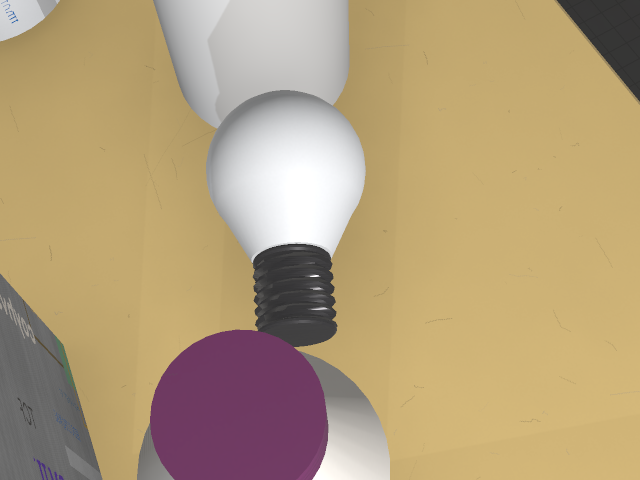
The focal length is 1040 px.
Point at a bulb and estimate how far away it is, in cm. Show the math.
Pixel: (288, 204)
Endpoints: (214, 203), (344, 227)
Span in the image = sqrt((344 - 214)^2 + (227 - 203)^2) = 132 px
Physical span ≈ 4.3 cm
Distance from the camera = focal length * physical span / span in the image = 1040 * 4.3 / 132 = 33.9 cm
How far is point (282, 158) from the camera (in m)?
0.32
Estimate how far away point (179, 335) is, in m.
0.35
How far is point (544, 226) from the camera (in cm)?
36.2
